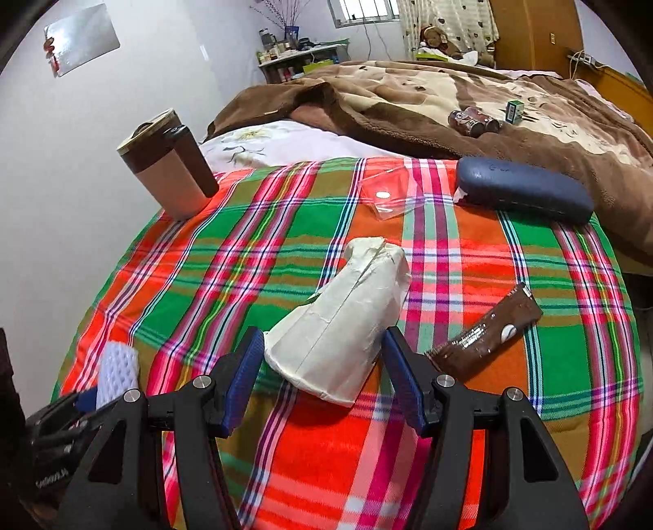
The brown blanket at pixel (408, 98) from the crushed white paper cup at pixel (343, 322), distance?
A) 0.705 metres B) 1.365 metres C) 0.364 metres D) 2.644 metres
A
which of the brown blanket at pixel (408, 98) and the point at (480, 264) does the camera see from farther away
A) the point at (480, 264) B) the brown blanket at pixel (408, 98)
B
distance from camera to the brown snack wrapper at pixel (490, 330)?
A) 0.425 metres B) 0.211 metres C) 0.052 metres D) 0.105 metres
D
